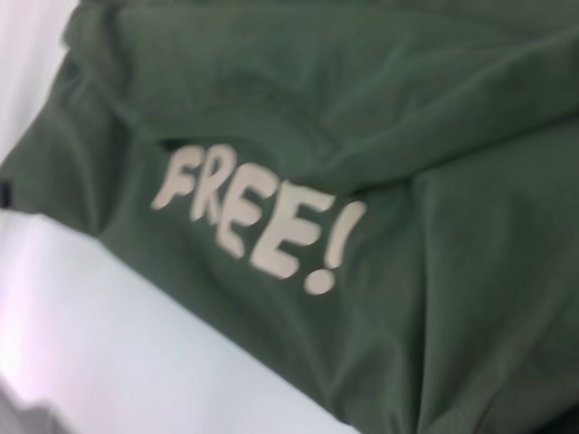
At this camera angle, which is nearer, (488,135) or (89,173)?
(488,135)

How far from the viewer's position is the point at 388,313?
0.244 meters

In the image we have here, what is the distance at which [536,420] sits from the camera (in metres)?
0.204

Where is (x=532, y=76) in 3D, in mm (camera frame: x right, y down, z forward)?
(95, -57, 220)

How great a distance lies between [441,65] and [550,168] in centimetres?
7.1

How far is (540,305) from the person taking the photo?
0.205 m

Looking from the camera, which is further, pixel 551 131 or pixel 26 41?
pixel 26 41

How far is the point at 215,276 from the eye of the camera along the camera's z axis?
334mm

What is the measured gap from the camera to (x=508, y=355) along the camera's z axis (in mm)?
208

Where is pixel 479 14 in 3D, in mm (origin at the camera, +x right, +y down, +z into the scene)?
(83, -92, 248)

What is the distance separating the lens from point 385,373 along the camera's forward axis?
0.241 m

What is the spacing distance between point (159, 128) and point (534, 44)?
261 mm

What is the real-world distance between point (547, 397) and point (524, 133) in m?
0.103

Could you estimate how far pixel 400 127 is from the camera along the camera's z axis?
0.257m

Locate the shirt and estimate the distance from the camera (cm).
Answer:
[435,108], 24.5 cm

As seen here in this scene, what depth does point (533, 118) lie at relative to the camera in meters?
0.222

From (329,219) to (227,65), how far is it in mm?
141

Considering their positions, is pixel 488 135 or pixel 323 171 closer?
pixel 488 135
